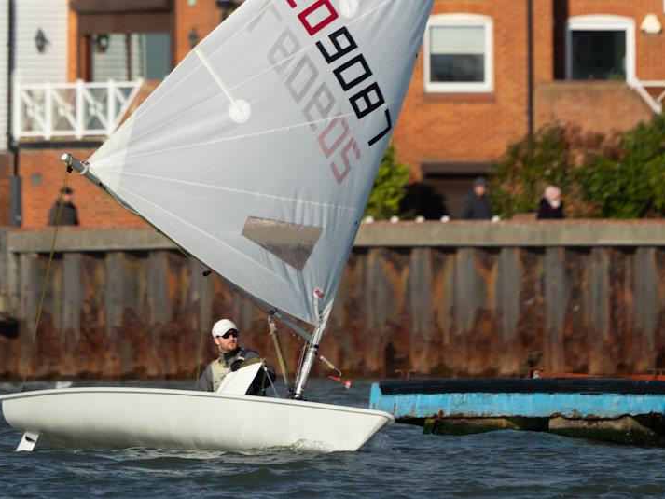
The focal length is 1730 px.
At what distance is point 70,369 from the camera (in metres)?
26.9

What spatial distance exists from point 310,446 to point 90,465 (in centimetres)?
225

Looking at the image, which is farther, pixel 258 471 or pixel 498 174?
pixel 498 174

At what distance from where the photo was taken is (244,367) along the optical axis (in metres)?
17.8

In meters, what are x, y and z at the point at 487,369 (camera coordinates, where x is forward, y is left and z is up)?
(26.02, -2.33, -1.81)

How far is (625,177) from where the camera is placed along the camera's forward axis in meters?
29.7

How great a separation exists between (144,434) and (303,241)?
8.59 ft

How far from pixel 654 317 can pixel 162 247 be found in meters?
7.60

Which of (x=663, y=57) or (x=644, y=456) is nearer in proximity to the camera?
(x=644, y=456)

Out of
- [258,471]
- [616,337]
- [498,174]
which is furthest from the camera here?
[498,174]

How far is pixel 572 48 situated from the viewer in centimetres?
3607

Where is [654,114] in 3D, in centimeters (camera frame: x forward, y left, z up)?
(3296, -613, 257)

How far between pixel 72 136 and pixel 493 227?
38.6 ft

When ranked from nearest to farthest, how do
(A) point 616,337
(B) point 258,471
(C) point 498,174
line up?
1. (B) point 258,471
2. (A) point 616,337
3. (C) point 498,174

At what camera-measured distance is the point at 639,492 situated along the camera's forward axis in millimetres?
16304

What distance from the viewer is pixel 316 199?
60.3ft

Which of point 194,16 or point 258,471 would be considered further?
point 194,16

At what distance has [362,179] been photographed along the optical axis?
18737mm

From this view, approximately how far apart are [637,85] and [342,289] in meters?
9.75

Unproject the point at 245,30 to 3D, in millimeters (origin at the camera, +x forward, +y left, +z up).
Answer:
(18134, 910, 2300)

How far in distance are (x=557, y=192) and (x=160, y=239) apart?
248 inches

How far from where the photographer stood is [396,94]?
62.2ft

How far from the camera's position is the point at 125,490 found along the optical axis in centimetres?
1617
